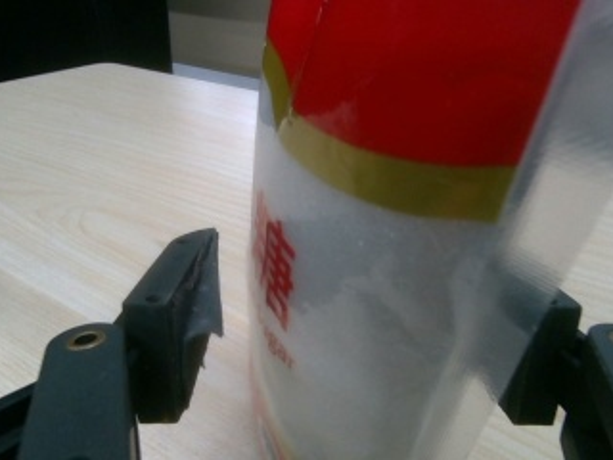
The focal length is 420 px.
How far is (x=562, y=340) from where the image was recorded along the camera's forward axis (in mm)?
72

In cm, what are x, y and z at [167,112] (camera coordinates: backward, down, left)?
(-46.8, -13.4, 15.8)

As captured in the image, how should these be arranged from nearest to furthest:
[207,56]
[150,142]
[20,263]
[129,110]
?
[20,263]
[150,142]
[129,110]
[207,56]

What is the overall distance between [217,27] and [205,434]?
1.762m

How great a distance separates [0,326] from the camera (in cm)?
20.1

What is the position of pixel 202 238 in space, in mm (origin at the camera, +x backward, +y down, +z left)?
(-93, 2, 23)

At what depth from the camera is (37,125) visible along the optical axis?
0.425m

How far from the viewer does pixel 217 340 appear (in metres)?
0.202

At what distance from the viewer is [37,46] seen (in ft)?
3.206

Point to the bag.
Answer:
(403, 238)

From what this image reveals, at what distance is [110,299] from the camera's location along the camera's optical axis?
0.722ft

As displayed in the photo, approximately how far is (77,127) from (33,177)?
112 millimetres

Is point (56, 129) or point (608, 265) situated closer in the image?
point (608, 265)

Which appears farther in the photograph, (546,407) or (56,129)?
(56,129)

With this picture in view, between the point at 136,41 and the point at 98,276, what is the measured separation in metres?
1.214

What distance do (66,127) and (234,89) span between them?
0.714ft

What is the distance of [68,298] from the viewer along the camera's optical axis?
219mm

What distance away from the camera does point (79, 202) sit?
30.3 centimetres
